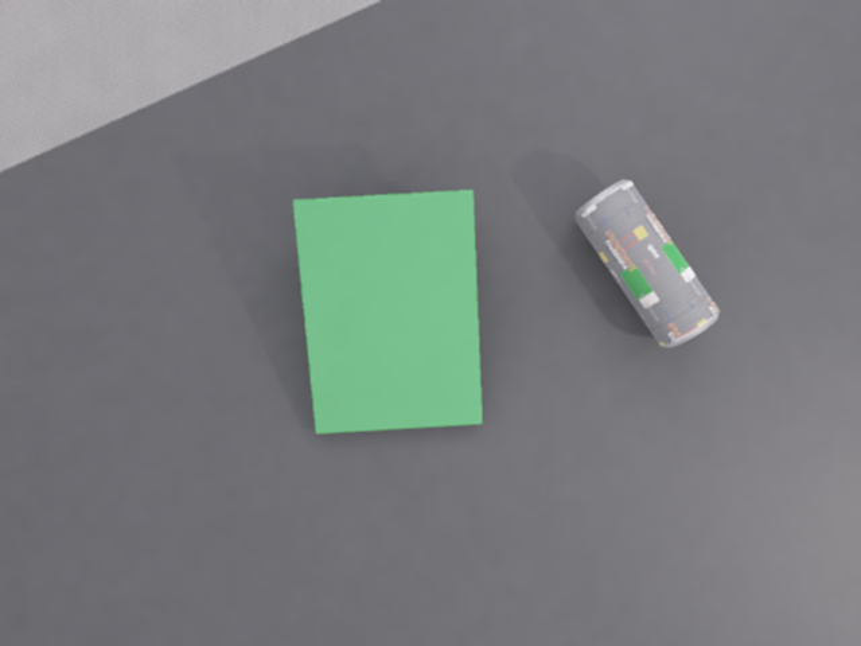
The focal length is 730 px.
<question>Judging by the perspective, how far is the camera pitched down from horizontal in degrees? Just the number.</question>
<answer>86</answer>
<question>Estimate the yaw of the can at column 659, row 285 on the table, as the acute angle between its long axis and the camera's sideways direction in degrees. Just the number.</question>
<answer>57</answer>
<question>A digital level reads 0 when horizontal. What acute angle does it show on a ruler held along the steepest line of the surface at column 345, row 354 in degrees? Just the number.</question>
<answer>18</answer>
